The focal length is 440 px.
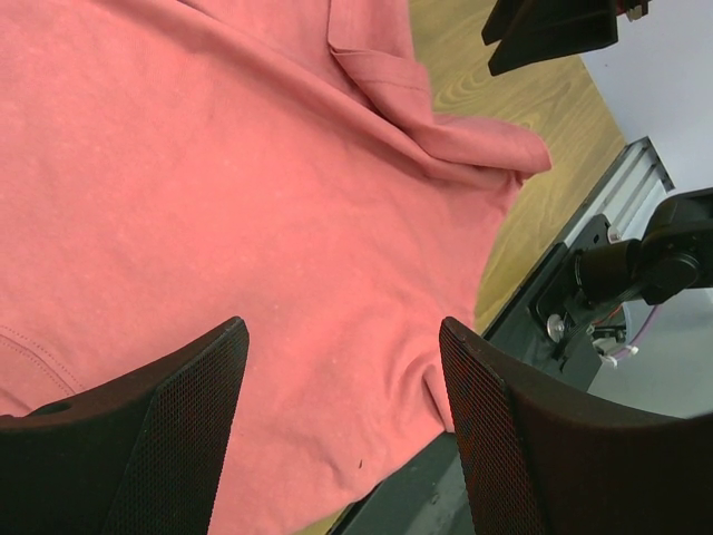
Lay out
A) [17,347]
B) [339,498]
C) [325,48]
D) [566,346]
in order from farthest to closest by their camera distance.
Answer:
[566,346] → [325,48] → [339,498] → [17,347]

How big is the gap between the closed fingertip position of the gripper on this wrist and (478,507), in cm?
6.8

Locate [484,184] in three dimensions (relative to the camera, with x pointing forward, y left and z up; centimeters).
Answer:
(41.5, -11.9, 8.4)

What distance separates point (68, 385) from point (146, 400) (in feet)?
0.583

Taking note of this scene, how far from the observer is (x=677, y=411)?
1.770 ft

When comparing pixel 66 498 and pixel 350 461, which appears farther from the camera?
pixel 350 461

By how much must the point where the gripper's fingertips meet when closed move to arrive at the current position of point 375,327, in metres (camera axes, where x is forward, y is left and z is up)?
(0.175, -0.019, -0.022)

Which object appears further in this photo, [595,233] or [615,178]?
[615,178]

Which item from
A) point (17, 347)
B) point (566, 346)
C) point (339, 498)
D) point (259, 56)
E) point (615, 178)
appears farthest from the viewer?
point (615, 178)

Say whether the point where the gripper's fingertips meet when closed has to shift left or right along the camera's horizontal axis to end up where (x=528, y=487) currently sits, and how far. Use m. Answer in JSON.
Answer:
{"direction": "right", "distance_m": 0.035}

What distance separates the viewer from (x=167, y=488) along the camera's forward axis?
9.1 cm

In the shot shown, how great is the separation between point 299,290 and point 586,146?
18.01 inches

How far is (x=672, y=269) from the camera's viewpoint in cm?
36.7

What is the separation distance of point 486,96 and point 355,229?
9.58 inches

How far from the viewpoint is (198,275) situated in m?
0.265

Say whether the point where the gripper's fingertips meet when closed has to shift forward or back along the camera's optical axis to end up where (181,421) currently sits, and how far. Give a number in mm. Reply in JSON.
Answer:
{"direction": "back", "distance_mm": 52}

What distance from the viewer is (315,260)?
31.1 centimetres

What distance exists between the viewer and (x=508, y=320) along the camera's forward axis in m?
0.411

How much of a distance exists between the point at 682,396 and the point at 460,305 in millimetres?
397

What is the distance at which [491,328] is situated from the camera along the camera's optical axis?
1.309 ft

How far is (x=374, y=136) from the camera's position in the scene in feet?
1.127

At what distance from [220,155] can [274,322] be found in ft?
0.382

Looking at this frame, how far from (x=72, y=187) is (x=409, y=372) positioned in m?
0.242

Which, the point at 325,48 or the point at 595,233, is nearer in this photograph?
the point at 325,48

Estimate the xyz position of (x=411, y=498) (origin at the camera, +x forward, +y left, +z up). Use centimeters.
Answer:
(31.5, -3.8, -16.4)

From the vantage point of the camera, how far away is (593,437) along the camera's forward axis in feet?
0.174

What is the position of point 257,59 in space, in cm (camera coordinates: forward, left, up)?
(31.4, 7.4, 15.4)
